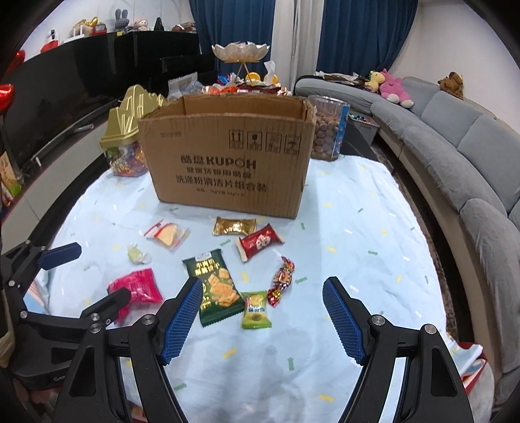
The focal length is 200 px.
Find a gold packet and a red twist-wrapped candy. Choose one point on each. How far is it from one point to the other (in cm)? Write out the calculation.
Gold packet: pixel (224, 226), depth ≈ 28.0 cm
Red twist-wrapped candy: pixel (282, 279), depth ≈ 21.5 cm
Offset across the image ≈ 9.5 cm
Depth offset = 28.0 - 21.5 = 6.5 cm
Distance = √(offset across the image² + depth offset²) = √(9.5² + 6.5²) = 11.5 cm
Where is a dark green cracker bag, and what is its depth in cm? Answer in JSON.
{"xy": [223, 301], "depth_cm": 20.2}
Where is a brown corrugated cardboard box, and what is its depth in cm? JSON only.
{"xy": [231, 152], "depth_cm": 23.0}
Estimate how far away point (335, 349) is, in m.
0.17
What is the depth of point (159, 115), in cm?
25.5
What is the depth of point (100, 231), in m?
0.27
